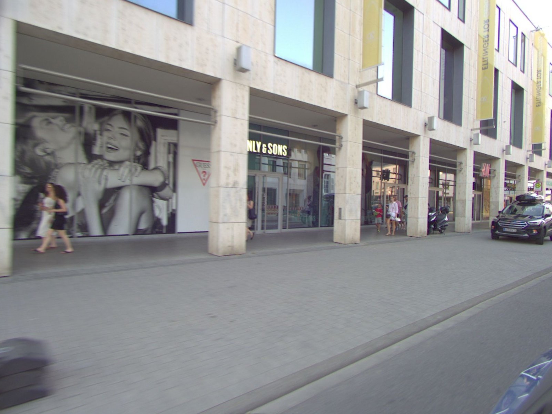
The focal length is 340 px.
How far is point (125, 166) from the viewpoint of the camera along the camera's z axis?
999cm

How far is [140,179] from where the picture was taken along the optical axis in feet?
33.9

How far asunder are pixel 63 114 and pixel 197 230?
16.9 ft

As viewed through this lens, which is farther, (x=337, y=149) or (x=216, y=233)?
(x=337, y=149)

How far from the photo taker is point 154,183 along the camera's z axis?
416 inches

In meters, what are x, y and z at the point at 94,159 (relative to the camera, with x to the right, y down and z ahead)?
(-5.13, -1.28, 9.37)

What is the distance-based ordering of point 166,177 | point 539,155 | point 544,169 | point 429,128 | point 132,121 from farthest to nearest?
point 544,169
point 539,155
point 429,128
point 166,177
point 132,121

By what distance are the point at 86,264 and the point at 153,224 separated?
393 centimetres

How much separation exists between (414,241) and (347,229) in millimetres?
2935

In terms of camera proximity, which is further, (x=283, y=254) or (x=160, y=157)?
(x=160, y=157)

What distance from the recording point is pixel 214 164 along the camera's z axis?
861cm

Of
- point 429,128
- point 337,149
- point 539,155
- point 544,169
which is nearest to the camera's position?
point 337,149

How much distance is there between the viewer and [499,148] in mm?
20842

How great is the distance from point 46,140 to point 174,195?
12.7 ft

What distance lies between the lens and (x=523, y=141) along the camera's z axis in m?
24.3

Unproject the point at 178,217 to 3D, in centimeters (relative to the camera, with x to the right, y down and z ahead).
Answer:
(-323, 33, 1119)

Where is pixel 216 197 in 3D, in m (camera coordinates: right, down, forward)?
(-1.51, -0.23, 8.54)

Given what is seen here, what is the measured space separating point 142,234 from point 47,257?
3359 millimetres

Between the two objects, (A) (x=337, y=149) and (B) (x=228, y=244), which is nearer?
(B) (x=228, y=244)

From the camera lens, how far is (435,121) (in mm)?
14783

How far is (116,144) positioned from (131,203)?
1.75 metres

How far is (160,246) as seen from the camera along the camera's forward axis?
9.21m

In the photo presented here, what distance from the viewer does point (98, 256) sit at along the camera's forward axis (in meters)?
7.57
